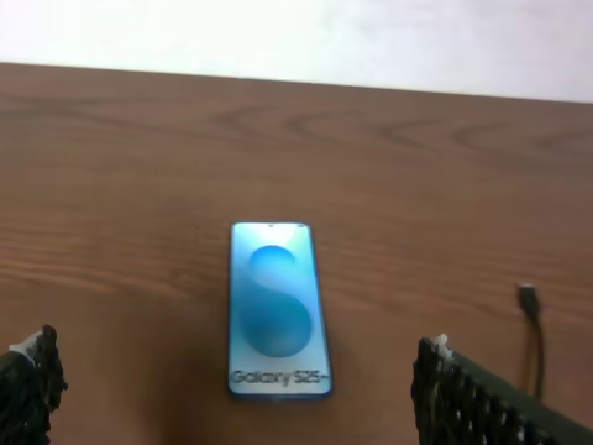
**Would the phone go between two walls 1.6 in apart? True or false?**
False.

